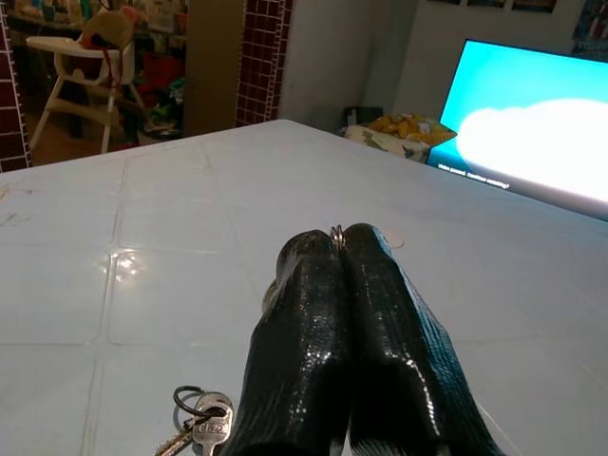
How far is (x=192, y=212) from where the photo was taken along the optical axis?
0.42 meters

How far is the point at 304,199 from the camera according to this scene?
0.50m

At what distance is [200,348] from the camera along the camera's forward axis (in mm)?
247

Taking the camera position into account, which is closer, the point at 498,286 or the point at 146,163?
the point at 498,286

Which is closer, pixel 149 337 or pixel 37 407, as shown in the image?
pixel 37 407

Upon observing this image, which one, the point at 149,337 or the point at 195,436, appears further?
the point at 149,337

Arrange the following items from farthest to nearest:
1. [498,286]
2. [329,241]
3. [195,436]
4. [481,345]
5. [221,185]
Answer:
[221,185]
[498,286]
[481,345]
[195,436]
[329,241]

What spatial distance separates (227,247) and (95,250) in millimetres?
111

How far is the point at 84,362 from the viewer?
224mm

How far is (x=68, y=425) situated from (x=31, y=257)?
0.542ft

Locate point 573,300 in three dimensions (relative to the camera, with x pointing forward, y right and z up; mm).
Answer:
(387, 270, -81)

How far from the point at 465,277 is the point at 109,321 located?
0.32 meters

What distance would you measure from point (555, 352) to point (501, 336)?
0.04 m

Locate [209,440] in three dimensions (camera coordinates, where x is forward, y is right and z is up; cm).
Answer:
(19.2, -4.7, -11.0)

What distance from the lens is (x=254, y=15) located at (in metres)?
1.30

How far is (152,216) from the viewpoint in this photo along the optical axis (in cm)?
39.6

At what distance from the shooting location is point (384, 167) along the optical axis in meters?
0.81

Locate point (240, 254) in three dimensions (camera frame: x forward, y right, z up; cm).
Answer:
(35.7, -5.9, -3.1)

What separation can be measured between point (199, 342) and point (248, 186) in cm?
28.5

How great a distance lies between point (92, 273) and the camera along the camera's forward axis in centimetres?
29.9

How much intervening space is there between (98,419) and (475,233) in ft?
1.48

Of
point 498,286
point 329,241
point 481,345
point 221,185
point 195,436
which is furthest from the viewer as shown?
point 221,185

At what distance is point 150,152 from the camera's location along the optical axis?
566mm
